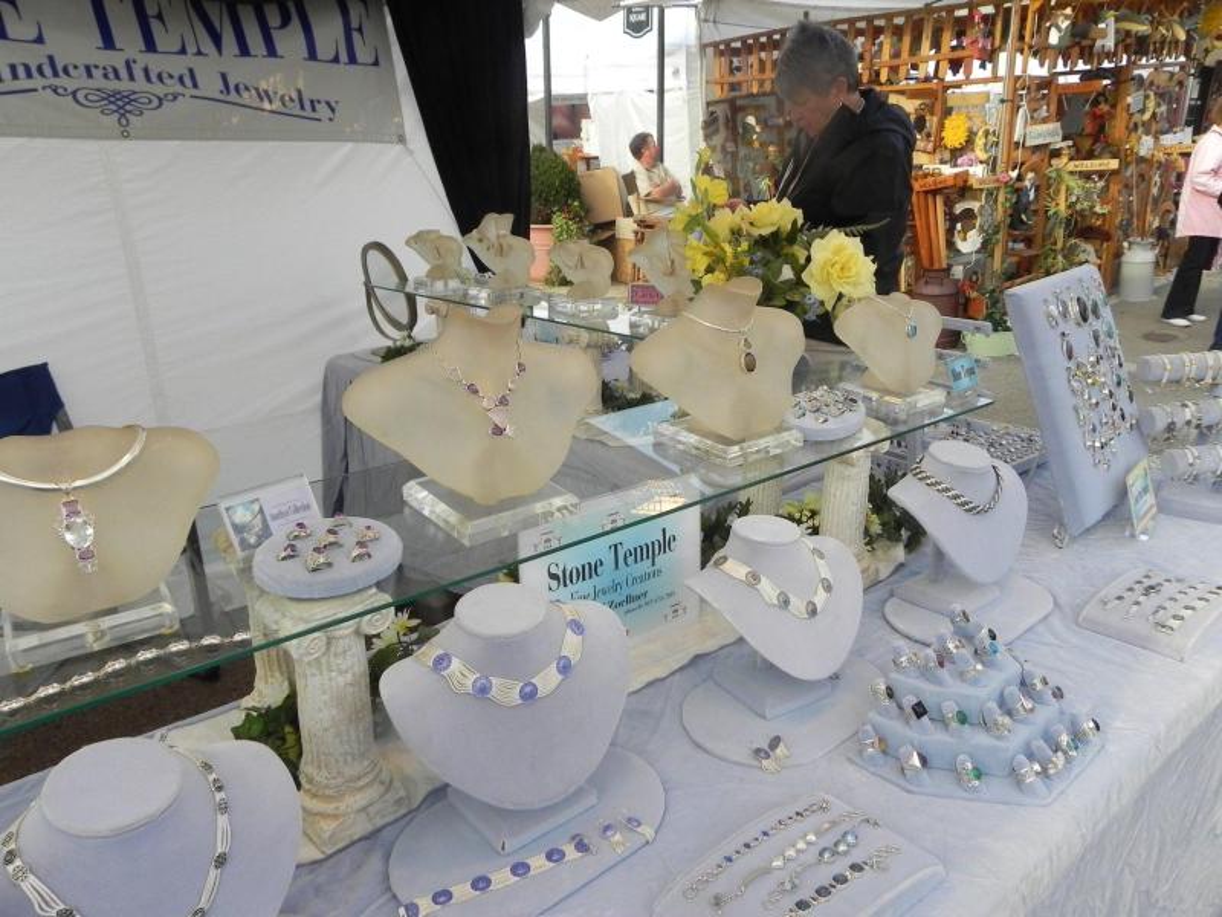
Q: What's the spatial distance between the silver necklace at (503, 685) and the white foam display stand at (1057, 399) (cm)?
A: Around 87.6 centimetres
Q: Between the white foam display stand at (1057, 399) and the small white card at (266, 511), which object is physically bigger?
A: The white foam display stand
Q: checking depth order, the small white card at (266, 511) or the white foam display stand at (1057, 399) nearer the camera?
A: The small white card
